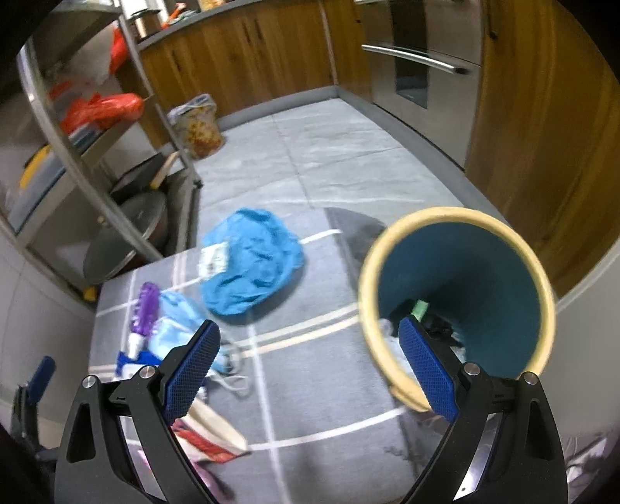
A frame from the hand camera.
Guess how far the blue plastic bag @ [248, 259] is from the lens.
326 millimeters
Which has the lower depth value, the purple tube @ [145, 310] or the filled plastic bag @ [197, 124]?
the purple tube
Checking: how far is the surface at [440, 337] from my camera right now?
377 millimeters
Based on this photo, what's the distance between the purple tube @ [145, 310] and the filled plastic bag @ [197, 124]?
1009 millimeters
